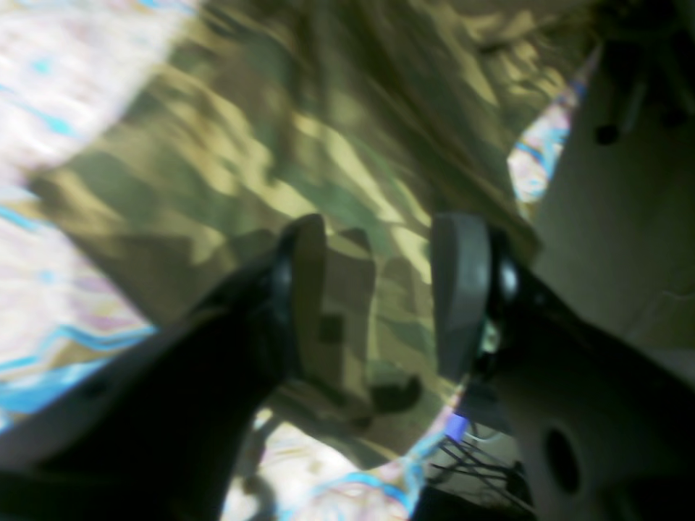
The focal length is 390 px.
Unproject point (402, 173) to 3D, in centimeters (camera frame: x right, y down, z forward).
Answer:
(3.6, -5.5, 24.9)

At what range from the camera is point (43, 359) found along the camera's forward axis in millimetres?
183

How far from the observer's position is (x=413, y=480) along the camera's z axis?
0.222 metres

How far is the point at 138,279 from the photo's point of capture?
20.0 centimetres

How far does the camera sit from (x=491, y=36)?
0.914ft

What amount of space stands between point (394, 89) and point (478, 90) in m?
0.068

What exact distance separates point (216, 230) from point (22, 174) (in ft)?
0.272

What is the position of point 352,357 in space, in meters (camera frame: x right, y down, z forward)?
(0.003, 0.056, 0.227)

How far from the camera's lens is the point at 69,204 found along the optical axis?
0.636 ft

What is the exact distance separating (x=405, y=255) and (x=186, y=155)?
0.131 metres

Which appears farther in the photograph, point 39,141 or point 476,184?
point 476,184

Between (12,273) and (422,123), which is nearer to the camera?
(12,273)

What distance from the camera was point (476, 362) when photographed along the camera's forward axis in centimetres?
8.3

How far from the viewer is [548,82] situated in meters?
0.293

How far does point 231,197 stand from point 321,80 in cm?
9.0

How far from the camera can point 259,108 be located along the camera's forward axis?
0.229 meters

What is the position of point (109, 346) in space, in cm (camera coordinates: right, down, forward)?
(-10.7, 4.0, 19.2)

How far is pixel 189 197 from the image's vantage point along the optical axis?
21.3 centimetres

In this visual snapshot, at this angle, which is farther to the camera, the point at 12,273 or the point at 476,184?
the point at 476,184

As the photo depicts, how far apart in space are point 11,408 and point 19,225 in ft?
0.254

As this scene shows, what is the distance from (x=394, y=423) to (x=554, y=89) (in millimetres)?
276
